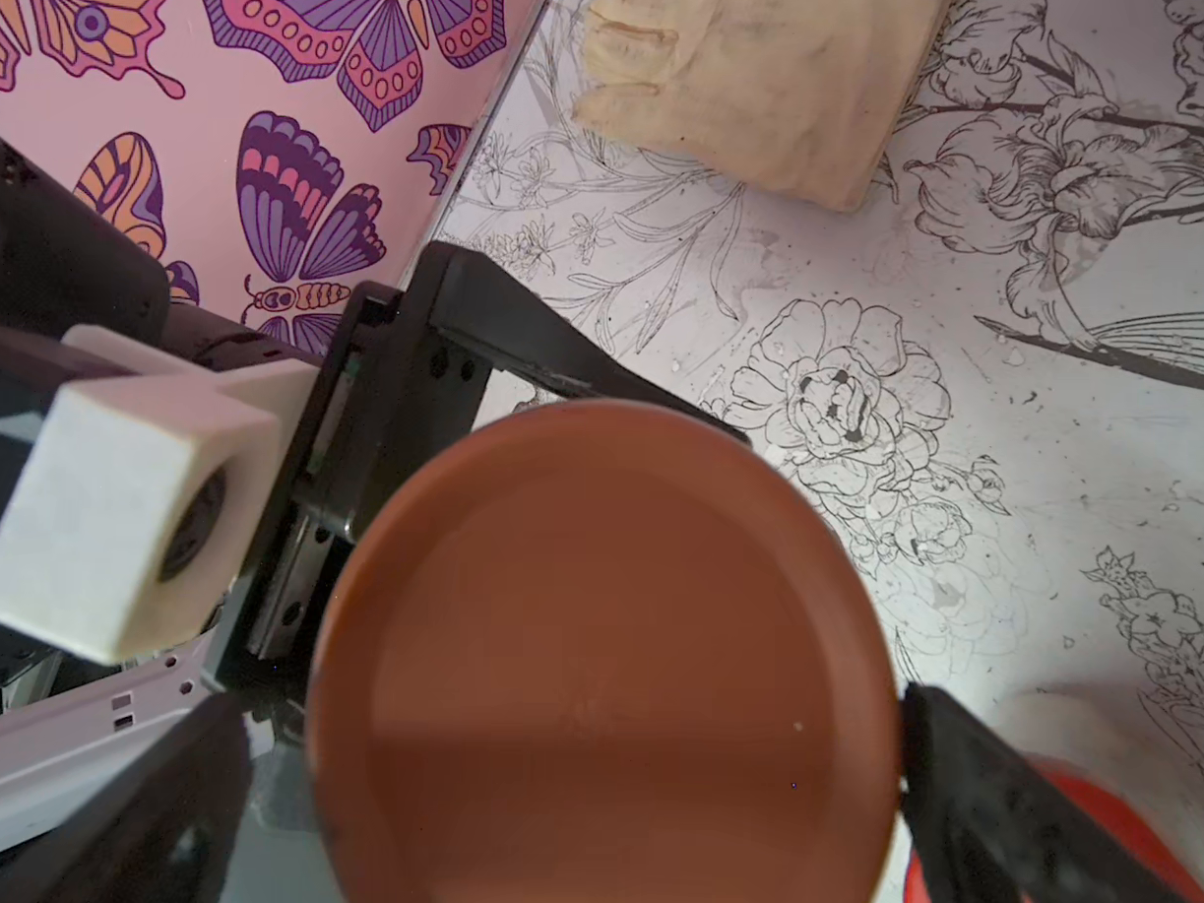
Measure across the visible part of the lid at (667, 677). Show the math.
Physical span ~ 7.7 cm
Opposite edges: (312, 677), (894, 677)
Span in pixels = 894 - 312 = 582 px
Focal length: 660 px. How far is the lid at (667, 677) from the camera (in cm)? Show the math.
Depth = focal length * physical span / span in pixels = 660 * 7.7 / 582 = 8.7 cm
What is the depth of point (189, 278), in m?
0.56
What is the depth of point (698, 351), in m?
0.40
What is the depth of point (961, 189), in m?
0.32
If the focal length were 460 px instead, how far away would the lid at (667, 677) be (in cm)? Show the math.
Depth = focal length * physical span / span in pixels = 460 * 7.7 / 582 = 6.1 cm
